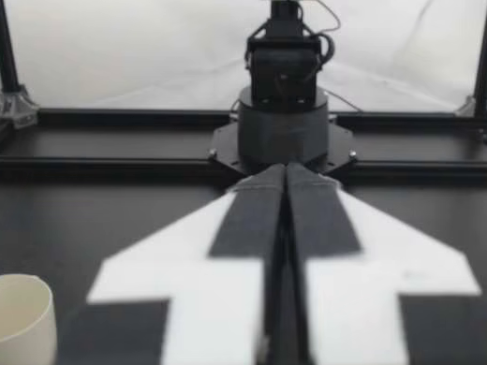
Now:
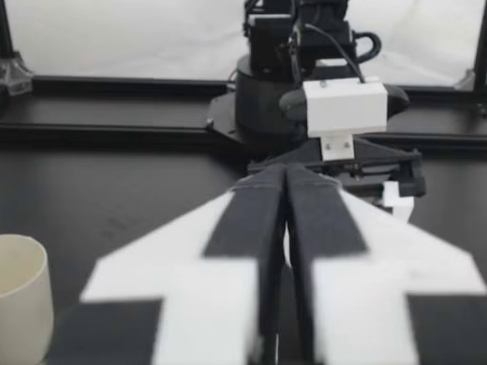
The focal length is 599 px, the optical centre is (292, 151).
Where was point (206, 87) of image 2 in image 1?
[209, 117]
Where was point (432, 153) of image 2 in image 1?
[433, 180]
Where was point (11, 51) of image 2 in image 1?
[17, 84]
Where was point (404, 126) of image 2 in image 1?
[405, 154]
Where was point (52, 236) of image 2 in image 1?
[57, 272]
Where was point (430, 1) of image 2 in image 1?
[429, 28]
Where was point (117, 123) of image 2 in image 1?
[121, 155]
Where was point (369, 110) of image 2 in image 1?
moved
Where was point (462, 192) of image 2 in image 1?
[464, 221]
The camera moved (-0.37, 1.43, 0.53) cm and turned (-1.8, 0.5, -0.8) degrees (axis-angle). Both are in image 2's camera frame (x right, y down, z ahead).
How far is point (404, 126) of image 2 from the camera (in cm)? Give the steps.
Same point in image 1: (405, 154)
Lens distortion: small
With the camera's turn undone = (405, 154) rotated by (1.8, -0.5, 0.8) degrees = (400, 137)
Parallax in y = 137 - 126 = 11 px
Pixels from centre = 137 - 151 = -14 px
Depth = (focal length · move down - pixels from centre · move ahead) / parallax = (599 · 1.43 - (-14) · 0.53) / 11 = (856.57 - (-7.42)) / 11 = 863.99 / 11 = 78.5 cm
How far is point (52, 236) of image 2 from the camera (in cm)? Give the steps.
Same point in image 1: (57, 272)
Lens distortion: small
With the camera's turn undone = (57, 272) rotated by (1.8, -0.5, 0.8) degrees = (51, 250)
Parallax in y = 250 - 236 = 14 px
Pixels from centre = 250 - 151 = 99 px
Depth = (focal length · move down - pixels from centre · move ahead) / parallax = (599 · 1.43 - 99 · 0.53) / 14 = (856.57 - 52.47) / 14 = 804.1 / 14 = 57.4 cm
